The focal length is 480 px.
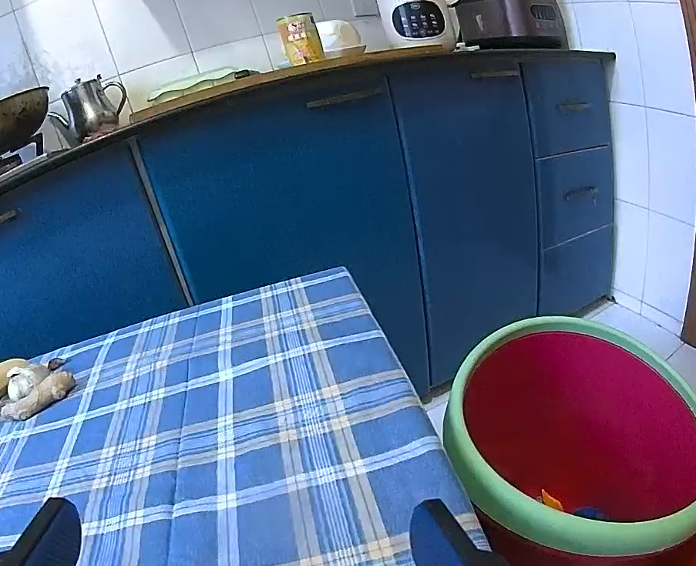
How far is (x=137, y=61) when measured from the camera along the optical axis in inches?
41.33

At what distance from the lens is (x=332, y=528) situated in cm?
24.7

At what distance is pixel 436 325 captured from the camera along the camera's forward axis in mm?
1070

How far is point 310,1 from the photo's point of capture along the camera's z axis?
1212 millimetres

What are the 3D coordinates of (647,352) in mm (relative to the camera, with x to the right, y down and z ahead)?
(293, 49, 388)

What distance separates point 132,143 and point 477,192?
27.64 inches

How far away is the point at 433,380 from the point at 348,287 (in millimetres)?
660

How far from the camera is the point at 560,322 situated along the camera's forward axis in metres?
0.431

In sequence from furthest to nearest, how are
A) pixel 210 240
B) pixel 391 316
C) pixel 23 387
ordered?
pixel 391 316 > pixel 210 240 > pixel 23 387

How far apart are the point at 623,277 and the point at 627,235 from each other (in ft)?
0.467

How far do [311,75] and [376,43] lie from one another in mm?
716

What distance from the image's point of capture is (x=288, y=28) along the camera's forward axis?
85.7cm

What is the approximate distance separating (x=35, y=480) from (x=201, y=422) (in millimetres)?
162

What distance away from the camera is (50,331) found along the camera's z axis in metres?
0.672

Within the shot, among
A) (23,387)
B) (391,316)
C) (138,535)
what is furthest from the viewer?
(391,316)

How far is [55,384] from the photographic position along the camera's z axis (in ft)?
1.394

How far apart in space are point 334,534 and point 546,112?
1110 millimetres

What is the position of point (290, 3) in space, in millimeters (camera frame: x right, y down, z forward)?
(-115, -813, 1190)

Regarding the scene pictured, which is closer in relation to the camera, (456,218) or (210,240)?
(210,240)

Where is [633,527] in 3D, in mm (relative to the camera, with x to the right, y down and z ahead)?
(184, 132, 222)

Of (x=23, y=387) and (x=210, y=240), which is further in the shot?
(x=210, y=240)

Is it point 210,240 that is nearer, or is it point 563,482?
point 563,482

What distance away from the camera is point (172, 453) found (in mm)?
326
